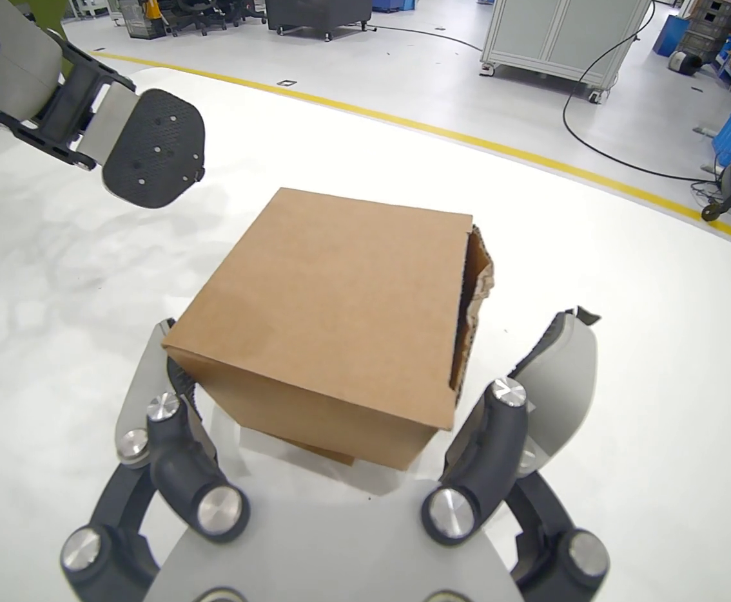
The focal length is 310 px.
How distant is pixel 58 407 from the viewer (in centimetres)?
14.6

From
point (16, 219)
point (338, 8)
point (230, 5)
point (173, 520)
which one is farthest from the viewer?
point (230, 5)

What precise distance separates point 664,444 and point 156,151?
11.74 inches

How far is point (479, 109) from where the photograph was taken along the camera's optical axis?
2057 millimetres

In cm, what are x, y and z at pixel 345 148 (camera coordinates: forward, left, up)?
(31.0, 2.3, 15.5)

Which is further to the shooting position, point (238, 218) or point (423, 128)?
point (423, 128)

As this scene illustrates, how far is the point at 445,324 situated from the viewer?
8.4 cm

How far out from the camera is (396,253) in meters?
0.097

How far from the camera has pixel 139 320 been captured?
181mm

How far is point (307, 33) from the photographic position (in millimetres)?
3367

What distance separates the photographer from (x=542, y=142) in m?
1.797

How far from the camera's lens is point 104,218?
0.237 meters

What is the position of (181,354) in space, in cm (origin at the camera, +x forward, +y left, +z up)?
(8.1, 5.1, -1.5)

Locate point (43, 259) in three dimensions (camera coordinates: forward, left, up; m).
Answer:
(0.207, 0.244, 0.032)

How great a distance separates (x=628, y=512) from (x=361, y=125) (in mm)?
380

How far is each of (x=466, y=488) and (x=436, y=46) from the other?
4.070 meters

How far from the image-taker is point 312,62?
104.53 inches

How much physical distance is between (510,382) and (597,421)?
4.87 inches

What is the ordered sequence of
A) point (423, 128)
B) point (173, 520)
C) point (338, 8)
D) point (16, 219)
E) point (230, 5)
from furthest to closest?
point (230, 5), point (338, 8), point (423, 128), point (16, 219), point (173, 520)

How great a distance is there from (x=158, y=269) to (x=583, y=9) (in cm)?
315.3

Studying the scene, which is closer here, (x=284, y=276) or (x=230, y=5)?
(x=284, y=276)

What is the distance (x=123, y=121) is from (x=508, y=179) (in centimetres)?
29.2

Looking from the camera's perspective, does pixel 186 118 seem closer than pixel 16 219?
Yes
